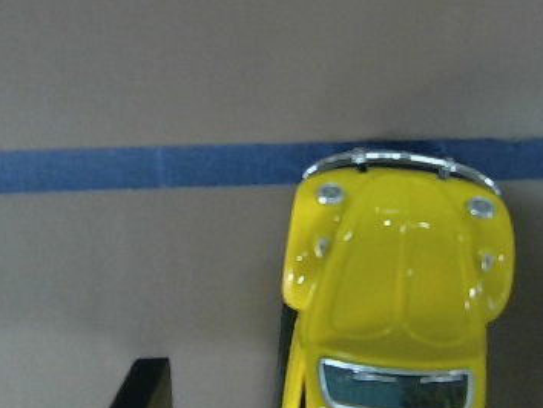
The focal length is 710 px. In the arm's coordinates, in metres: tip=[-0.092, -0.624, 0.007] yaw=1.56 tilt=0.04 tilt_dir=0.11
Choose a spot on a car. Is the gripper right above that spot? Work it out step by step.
Car: at (398, 329)
Spot straight below the gripper: (372, 378)
Error right in the picture ~ 0.003 m
Error up in the picture ~ 0.024 m
Picture right, in the arm's axes = (cos(yaw), sin(yaw)) = (cos(1.56), sin(1.56)) = (0.011, 1.000)
Picture up, in the arm's axes = (-sin(yaw), cos(yaw)) = (-1.000, 0.011)
Move = error right * picture right + error up * picture up = 0.003 * (0.011, 1.000) + 0.024 * (-1.000, 0.011) = (-0.024, 0.003) m
New position = tip + move = (-0.092, -0.624) + (-0.024, 0.003) = (-0.116, -0.621) m
Length of the move = sqrt((-0.024)**2 + 0.003**2) = 0.024 m
Lined up (within 0.02 m)? 0.024 >= 0.02, so no
